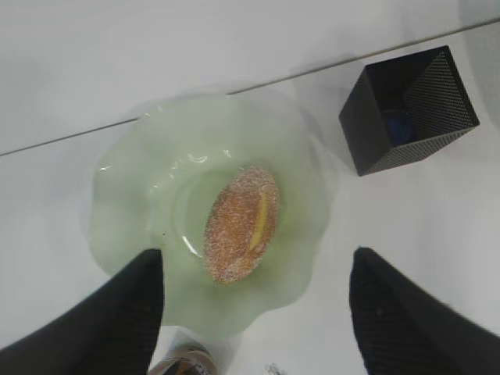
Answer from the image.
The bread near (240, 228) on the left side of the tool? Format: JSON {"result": true}
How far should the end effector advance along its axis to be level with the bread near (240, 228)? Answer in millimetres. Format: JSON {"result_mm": 190}
